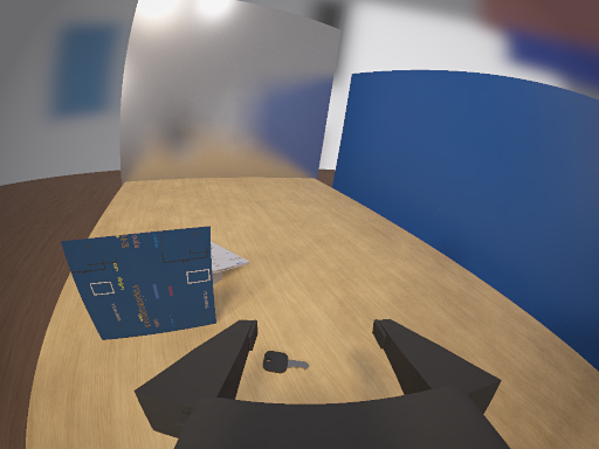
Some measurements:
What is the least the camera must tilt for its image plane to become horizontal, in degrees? 66 degrees.
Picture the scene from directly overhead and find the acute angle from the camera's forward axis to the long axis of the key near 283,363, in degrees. 89 degrees.
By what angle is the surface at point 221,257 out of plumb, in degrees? 74 degrees.
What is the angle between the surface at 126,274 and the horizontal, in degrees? 90 degrees.
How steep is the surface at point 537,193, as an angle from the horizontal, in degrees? 90 degrees.
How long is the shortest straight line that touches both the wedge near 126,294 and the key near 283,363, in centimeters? 6.2 cm.
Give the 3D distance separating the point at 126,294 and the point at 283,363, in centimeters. 15.0 cm.
